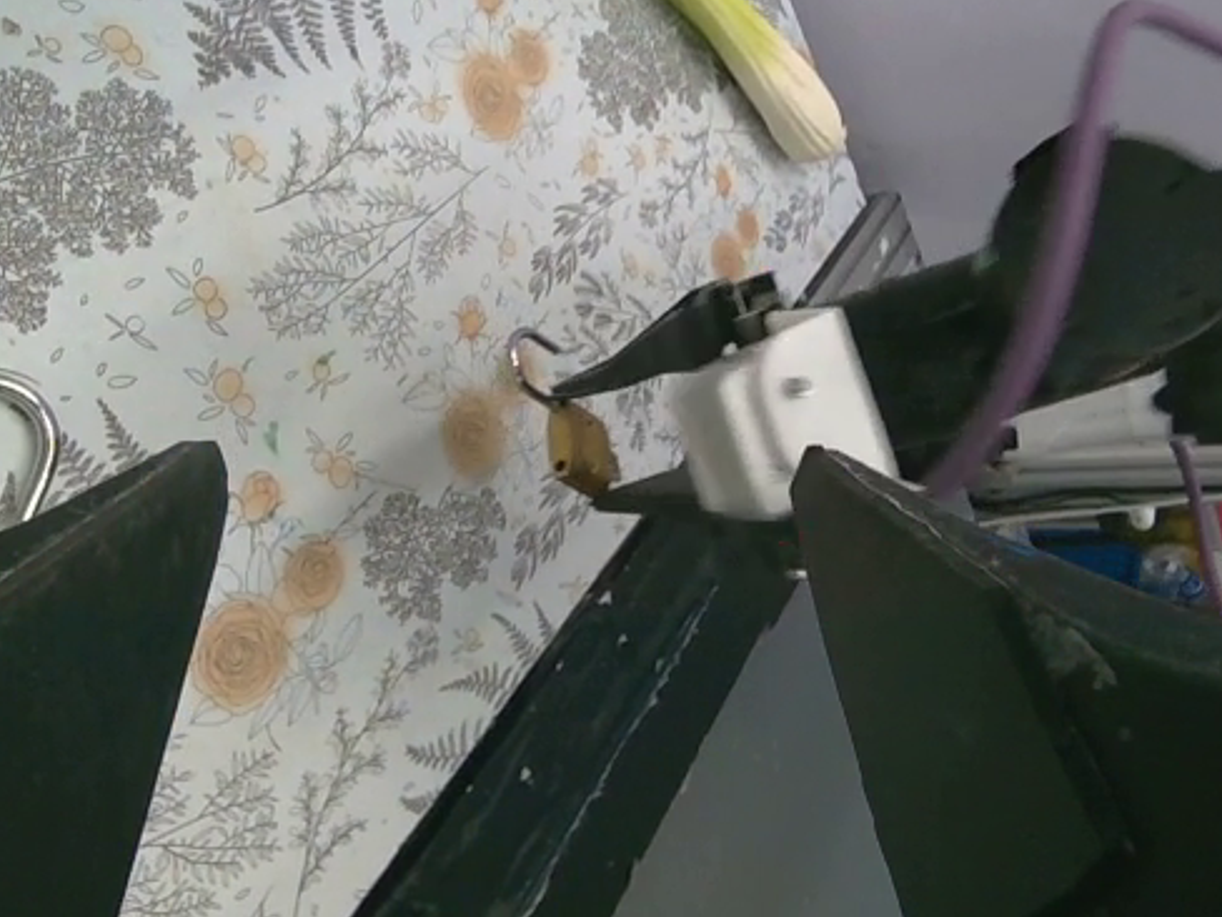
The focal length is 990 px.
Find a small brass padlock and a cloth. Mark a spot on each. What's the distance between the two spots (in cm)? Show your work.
Small brass padlock: pixel (584, 467), depth ≈ 40.2 cm
Cloth: pixel (256, 126), depth ≈ 39.4 cm
Gap across the image ≈ 19.1 cm
Depth gap = 40.2 - 39.4 = 0.8 cm
Total distance = √(gap across the image² + depth gap²) = √(19.1² + 0.8²) = 19.1 cm
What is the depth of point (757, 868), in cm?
58.6
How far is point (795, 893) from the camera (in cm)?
61.3
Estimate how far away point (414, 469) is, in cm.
43.0
